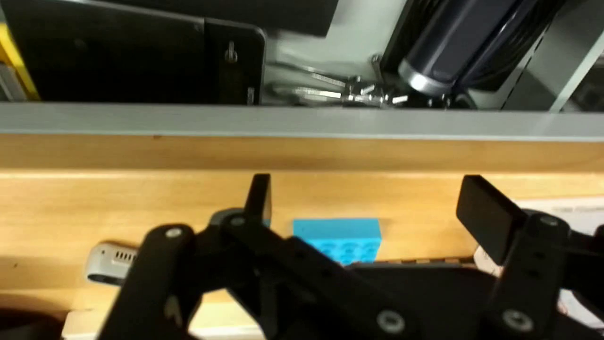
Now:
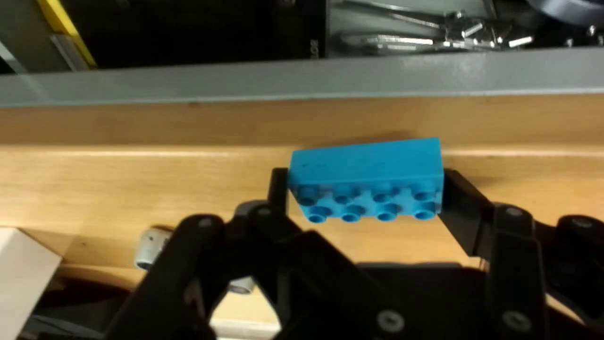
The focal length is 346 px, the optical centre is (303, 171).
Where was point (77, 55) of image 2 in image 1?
[16, 83]
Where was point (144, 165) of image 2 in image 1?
[108, 185]
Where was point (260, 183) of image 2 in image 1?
[211, 200]
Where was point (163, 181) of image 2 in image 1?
[124, 199]
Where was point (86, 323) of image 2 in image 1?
out of view
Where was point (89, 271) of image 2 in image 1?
[12, 296]
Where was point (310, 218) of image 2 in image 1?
hidden
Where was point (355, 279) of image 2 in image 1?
on the gripper
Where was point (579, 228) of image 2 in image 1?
on the gripper
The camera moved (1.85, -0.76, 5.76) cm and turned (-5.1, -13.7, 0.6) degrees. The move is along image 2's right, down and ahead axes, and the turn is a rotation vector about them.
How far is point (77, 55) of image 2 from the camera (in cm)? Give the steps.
Match in image 1: (16, 83)
Lens distortion: small
Without the rotation = (16, 83) rotated by (5.1, 13.7, -0.6) degrees = (129, 67)
Shift in x = 129 - 77 = 52 px
Pixels from centre = 129 - 303 = -174 px
Depth = (focal length * move right - pixels from centre * move ahead) / shift = (346 * 1.85 - (-174) * 5.76) / 52 = (640.1 - (-1002.24)) / 52 = 1642.34 / 52 = 31.6 cm
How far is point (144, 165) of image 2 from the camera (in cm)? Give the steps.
Match in image 1: (108, 185)
Lens distortion: small
Without the rotation = (108, 185) rotated by (5.1, 13.7, -0.6) degrees = (206, 156)
Shift in x = 206 - 144 = 62 px
Pixels from centre = 206 - 303 = -97 px
Depth = (focal length * move right - pixels from centre * move ahead) / shift = (346 * 1.85 - (-97) * 5.76) / 62 = (640.1 - (-558.72)) / 62 = 1198.82 / 62 = 19.3 cm
